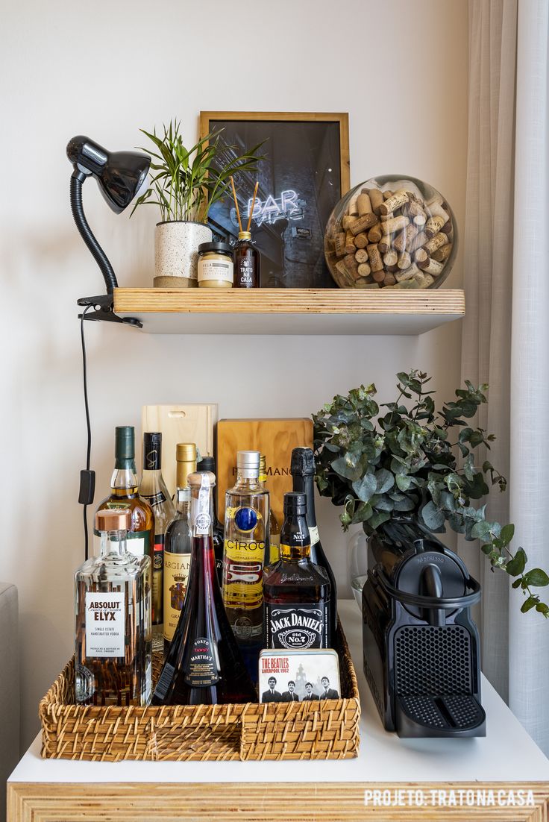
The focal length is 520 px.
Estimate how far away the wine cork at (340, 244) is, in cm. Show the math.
Edges: (340, 232), (340, 257)
Physical span ≈ 4.6 cm
Apparent span = 257 − 232 = 25 px
Distance from the camera = focal length × physical span / apparent span = 520 × 4.6 / 25 = 95.7 cm
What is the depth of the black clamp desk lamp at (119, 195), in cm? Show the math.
Edges: (100, 145), (91, 320)
Physical span ≈ 32.0 cm
Apparent span = √((100 − 91)² + (320 − 145)²) = 175 px
Distance from the camera = focal length × physical span / apparent span = 520 × 32.0 / 175 = 95.1 cm
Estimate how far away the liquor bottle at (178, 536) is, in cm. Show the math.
Edges: (179, 443), (166, 654)
Physical span ≈ 34.8 cm
Apparent span = √((179 − 166)² + (654 − 443)²) = 211 px
Distance from the camera = focal length × physical span / apparent span = 520 × 34.8 / 211 = 85.8 cm
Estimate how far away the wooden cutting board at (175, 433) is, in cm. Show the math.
Edges: (172, 404), (172, 497)
Physical span ≈ 18.1 cm
Apparent span = 497 − 404 = 93 px
Distance from the camera = focal length × physical span / apparent span = 520 × 18.1 / 93 = 101.2 cm
